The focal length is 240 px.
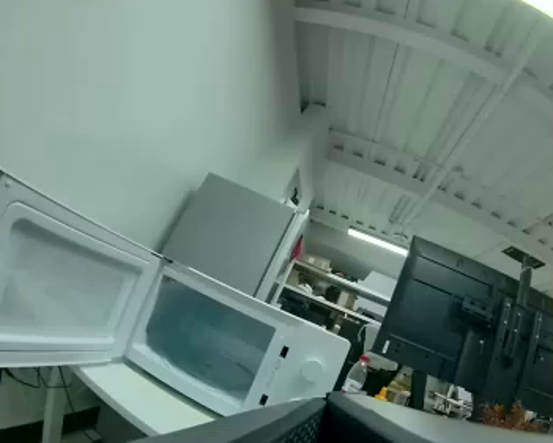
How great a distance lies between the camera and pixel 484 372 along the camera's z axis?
2.349 ft

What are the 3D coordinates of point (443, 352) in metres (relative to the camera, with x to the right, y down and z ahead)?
(0.833, 0.630, 0.880)

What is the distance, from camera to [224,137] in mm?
1504

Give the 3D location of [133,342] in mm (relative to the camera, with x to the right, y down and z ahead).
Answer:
(-328, 245, 457)

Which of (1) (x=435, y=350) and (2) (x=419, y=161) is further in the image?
(2) (x=419, y=161)

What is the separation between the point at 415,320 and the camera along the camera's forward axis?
3.325 feet

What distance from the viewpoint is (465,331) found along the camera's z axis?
885mm

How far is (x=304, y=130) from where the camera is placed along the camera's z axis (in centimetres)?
234.5

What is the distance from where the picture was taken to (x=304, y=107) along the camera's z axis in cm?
253.6

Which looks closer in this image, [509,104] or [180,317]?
[180,317]

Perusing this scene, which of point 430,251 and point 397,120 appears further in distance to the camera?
point 397,120

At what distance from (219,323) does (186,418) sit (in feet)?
0.924

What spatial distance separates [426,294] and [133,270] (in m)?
1.271

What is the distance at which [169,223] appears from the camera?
1266 mm

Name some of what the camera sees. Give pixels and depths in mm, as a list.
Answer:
- microwave [241, 341]: 597 mm

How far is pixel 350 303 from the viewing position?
3994 millimetres

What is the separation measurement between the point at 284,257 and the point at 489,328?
113.2 centimetres

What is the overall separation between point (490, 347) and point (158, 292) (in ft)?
4.616
